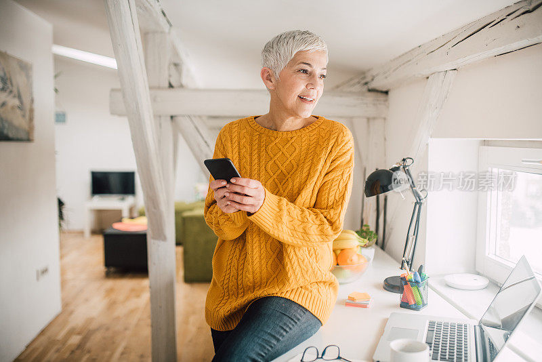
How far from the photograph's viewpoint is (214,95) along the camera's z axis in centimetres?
241

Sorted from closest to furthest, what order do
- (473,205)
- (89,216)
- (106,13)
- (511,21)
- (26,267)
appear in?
1. (511,21)
2. (106,13)
3. (473,205)
4. (26,267)
5. (89,216)

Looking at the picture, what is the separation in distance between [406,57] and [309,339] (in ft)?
4.58

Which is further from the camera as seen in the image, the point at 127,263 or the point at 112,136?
the point at 112,136

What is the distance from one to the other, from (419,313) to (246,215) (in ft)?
2.50

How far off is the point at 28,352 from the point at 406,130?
2.76 metres

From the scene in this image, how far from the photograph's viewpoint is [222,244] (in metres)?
1.34

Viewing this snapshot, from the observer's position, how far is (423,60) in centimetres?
177

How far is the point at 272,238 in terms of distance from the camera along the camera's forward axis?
1.25 m

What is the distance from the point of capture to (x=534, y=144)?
151 cm

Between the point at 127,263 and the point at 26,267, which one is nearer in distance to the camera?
the point at 26,267

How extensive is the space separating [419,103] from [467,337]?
1.17 meters

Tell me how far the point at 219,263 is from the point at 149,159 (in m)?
0.92

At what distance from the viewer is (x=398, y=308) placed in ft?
4.98

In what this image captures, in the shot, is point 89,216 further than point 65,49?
Yes

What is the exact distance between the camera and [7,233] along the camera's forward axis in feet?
8.64

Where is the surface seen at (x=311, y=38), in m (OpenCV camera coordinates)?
(0.12, -0.42, 1.22)

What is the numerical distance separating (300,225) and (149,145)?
1145 mm

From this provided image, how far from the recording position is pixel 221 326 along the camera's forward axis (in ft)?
4.21

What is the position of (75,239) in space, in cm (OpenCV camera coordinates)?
(-288, 86, 609)

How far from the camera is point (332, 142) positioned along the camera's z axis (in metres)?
1.24

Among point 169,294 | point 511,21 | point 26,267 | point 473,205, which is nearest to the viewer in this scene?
point 511,21

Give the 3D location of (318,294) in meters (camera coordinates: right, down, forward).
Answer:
(0.14, 0.34, 1.24)
